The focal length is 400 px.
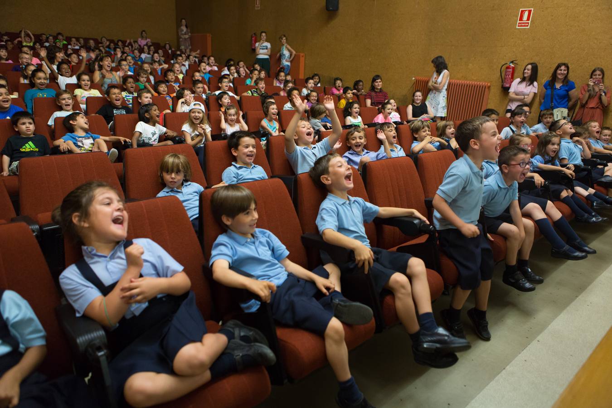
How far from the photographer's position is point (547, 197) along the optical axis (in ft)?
8.77

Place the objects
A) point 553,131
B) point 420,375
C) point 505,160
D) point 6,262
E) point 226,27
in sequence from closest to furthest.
point 6,262
point 420,375
point 505,160
point 553,131
point 226,27

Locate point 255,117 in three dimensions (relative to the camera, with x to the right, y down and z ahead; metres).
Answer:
(-0.48, -0.82, 3.85)

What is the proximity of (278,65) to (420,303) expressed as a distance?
8181 mm

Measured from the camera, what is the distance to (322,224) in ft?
5.25

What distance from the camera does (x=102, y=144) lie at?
286 centimetres

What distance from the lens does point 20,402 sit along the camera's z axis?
2.97 ft

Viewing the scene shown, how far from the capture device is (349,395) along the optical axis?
4.06 feet

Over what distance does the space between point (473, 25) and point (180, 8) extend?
8.71 meters

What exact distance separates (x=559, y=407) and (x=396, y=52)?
24.1 feet

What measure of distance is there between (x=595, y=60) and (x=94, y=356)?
6.41 metres

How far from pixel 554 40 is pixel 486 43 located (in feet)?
3.00

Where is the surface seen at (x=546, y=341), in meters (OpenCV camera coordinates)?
(1.11, 0.63, 1.87)

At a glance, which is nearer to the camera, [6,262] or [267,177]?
[6,262]

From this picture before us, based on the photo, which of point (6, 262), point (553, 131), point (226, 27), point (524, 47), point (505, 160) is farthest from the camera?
point (226, 27)

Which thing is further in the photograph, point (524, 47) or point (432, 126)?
point (524, 47)

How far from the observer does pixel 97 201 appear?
115 centimetres

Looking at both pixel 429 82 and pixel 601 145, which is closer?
pixel 601 145

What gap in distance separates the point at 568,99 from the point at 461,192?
4630 millimetres

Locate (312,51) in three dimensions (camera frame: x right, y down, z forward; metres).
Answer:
(0.13, -3.24, 8.54)

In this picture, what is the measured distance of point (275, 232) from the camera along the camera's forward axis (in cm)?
159

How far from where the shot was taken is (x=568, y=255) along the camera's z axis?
231 centimetres

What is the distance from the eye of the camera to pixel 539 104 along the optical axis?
5629 mm
